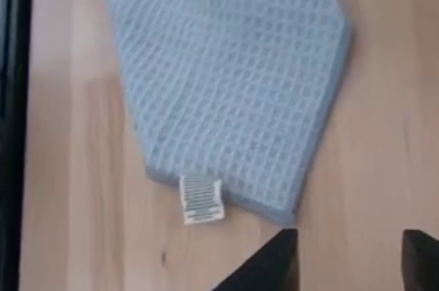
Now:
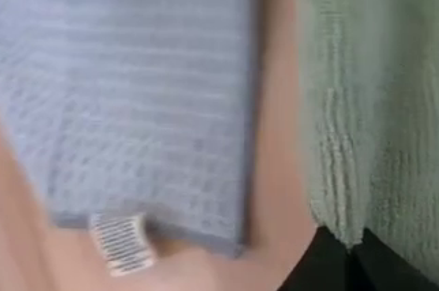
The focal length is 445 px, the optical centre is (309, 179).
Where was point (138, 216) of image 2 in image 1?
[218, 181]
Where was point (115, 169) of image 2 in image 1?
[207, 145]
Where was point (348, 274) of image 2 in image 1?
on the gripper
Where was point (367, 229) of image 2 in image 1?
moved
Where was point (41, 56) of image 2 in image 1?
[172, 58]
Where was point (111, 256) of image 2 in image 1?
[189, 206]
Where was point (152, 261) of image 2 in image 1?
[220, 215]
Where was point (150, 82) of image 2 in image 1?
[251, 91]
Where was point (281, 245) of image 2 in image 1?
[320, 221]
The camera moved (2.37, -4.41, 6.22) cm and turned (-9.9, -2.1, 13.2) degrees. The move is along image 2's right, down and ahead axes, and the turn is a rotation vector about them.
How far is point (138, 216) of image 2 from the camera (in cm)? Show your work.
In image 1: (218, 181)
Lens distortion: small
Without the rotation = (218, 181) rotated by (9.9, 2.1, -13.2) degrees = (228, 123)
Shift in y = 123 - 216 = -93 px
Pixels from centre = 123 - 179 = -56 px
Depth = (focal length * move down - pixels from centre * move ahead) / shift = (445 * (-4.41) - (-56) * 6.22) / (-93) = (-1962.45 - (-348.32)) / (-93) = -1614.13 / (-93) = 17.4 cm
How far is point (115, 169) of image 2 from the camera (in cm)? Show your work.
In image 1: (207, 145)
Lens distortion: small
Without the rotation = (207, 145) rotated by (9.9, 2.1, -13.2) degrees = (208, 90)
Shift in x = 208 - 115 = 93 px
Pixels from centre = 208 - 309 = -101 px
Depth = (focal length * move right - pixels from centre * move ahead) / shift = (445 * 2.37 - (-101) * 6.22) / 93 = (1054.65 - (-628.22)) / 93 = 1682.87 / 93 = 18.1 cm
